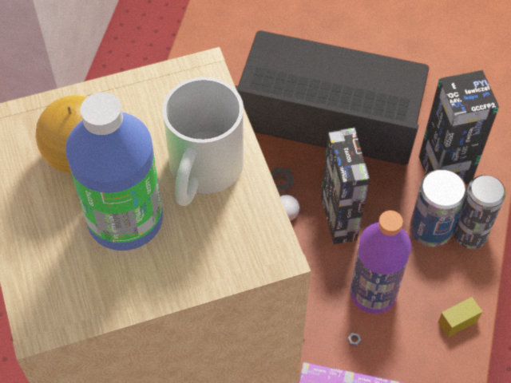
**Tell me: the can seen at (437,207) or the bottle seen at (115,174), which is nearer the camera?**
bottle

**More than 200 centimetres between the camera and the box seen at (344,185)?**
no

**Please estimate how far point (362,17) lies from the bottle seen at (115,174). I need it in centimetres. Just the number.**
106

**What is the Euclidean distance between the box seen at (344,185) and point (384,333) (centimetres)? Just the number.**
23

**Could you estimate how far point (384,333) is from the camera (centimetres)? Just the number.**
142

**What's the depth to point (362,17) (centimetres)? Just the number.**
173

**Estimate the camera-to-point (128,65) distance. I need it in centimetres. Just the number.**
276

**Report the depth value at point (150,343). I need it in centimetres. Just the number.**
86

